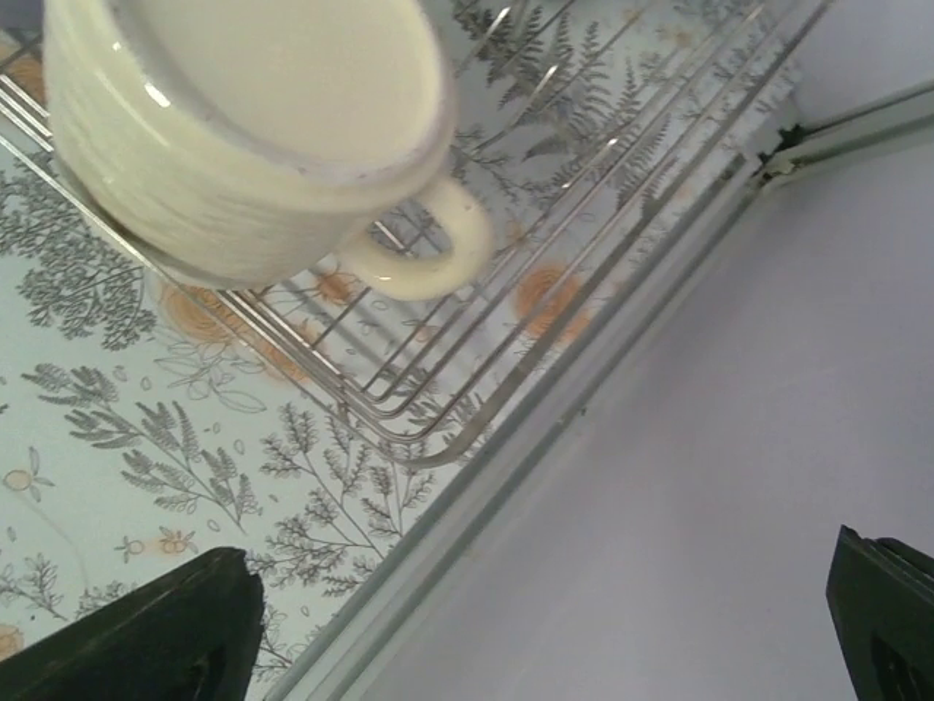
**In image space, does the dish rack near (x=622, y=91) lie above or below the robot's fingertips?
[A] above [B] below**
A

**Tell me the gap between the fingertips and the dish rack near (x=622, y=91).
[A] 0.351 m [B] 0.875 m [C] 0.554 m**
A

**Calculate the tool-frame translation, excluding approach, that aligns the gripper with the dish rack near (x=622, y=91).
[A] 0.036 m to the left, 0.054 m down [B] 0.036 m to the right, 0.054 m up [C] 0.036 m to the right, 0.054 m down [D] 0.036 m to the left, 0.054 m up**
B

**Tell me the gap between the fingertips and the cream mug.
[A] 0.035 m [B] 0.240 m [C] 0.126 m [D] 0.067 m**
C

